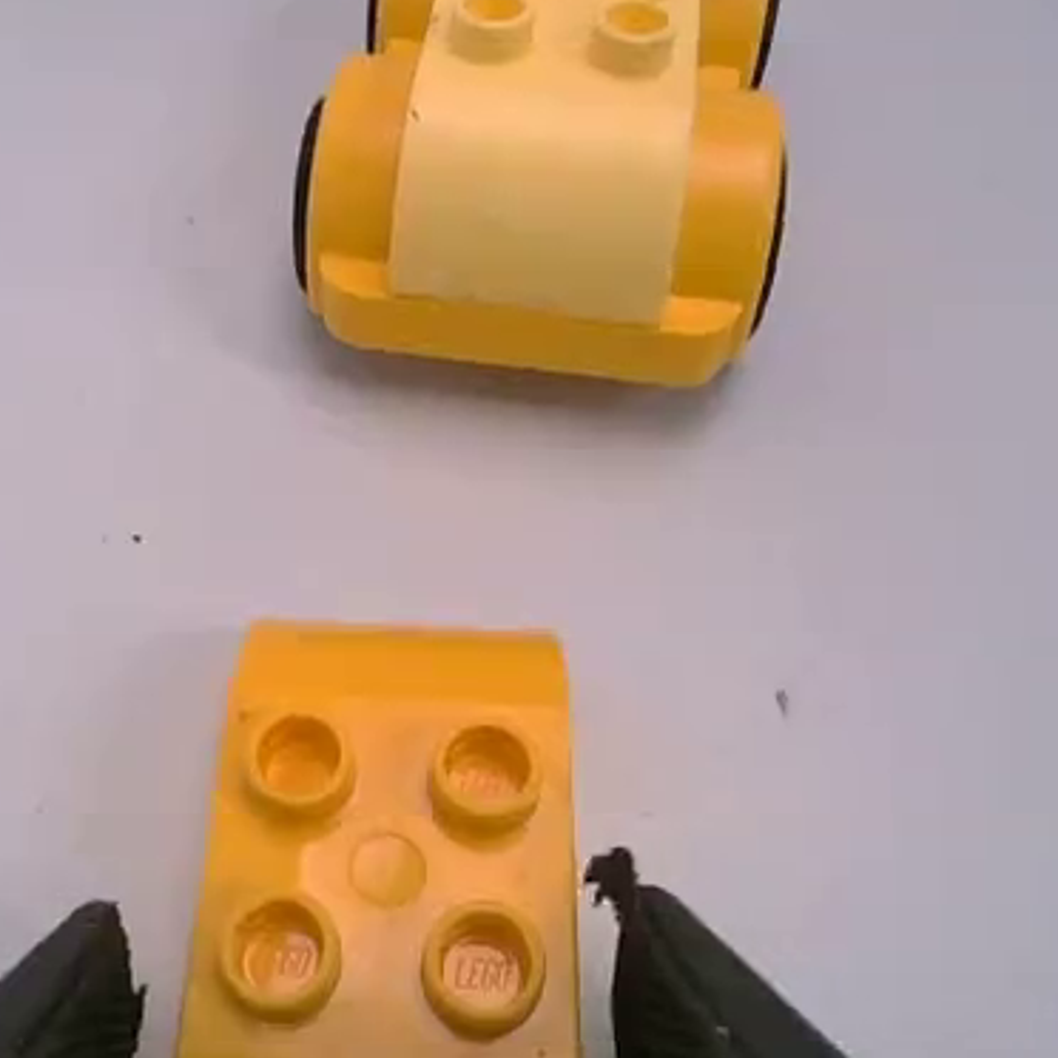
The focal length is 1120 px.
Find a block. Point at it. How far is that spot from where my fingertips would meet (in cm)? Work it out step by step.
Where the fingertips would meet: pixel (371, 954), depth ≈ 9.5 cm
Block: pixel (391, 871), depth ≈ 8.7 cm
Forward = object depth - fingertip depth = 8.7 - 9.5 = -0.8 cm
Right of the fingertips ≈ 0.1 cm
Down from the fingertips ≈ -0.9 cm
Distance = √(forward² + right² + down²) = √((-0.8)² + 0.1² + (-0.9)²) = 1.2 cm
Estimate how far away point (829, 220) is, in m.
0.170
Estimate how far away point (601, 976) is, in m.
0.108
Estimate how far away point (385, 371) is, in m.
0.154
